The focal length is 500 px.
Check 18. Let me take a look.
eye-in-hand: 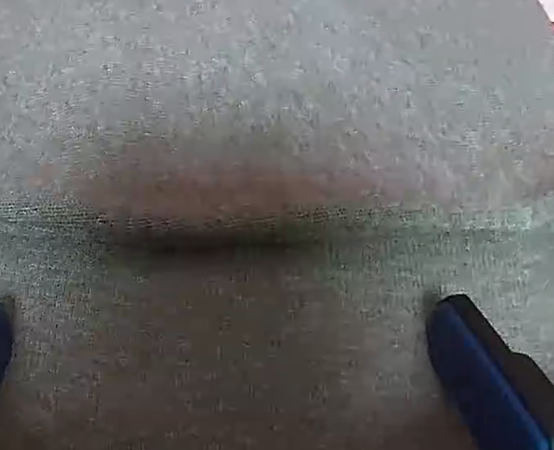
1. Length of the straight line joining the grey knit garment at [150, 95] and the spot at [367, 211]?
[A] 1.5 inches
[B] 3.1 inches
[B]
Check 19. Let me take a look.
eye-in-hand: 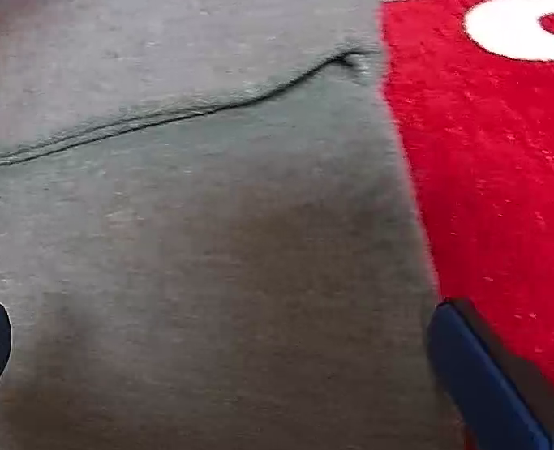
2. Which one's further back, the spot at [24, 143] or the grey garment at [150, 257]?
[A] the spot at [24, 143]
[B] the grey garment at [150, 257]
[A]
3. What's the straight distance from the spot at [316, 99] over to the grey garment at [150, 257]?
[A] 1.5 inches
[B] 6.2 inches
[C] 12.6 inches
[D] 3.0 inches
[D]
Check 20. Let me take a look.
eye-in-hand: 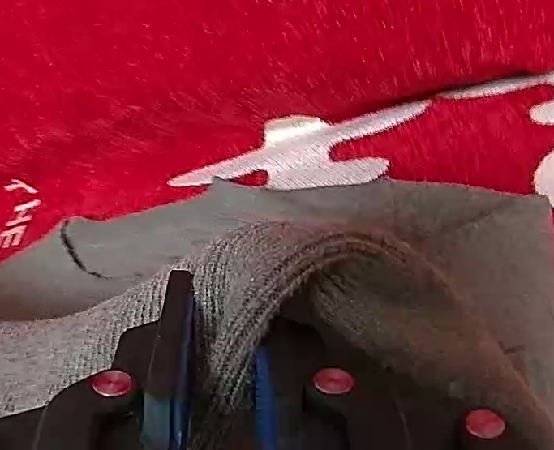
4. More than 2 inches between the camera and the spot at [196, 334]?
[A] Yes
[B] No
[A]
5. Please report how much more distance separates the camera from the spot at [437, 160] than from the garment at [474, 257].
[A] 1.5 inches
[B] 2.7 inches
[B]
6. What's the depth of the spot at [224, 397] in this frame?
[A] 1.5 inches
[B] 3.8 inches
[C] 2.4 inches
[B]
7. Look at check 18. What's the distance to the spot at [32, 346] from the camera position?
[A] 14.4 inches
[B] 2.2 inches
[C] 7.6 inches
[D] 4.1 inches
[D]
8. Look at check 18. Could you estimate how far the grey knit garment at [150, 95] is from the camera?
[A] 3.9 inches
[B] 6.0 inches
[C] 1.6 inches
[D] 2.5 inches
[B]
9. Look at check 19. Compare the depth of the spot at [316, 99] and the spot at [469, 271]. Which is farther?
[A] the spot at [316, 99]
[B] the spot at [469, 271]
[A]
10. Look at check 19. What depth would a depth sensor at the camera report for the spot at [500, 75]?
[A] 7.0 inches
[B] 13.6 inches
[A]
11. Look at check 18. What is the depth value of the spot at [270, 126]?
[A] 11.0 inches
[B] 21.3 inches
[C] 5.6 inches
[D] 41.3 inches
[C]
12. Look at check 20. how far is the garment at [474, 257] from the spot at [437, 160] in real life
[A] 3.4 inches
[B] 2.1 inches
[A]
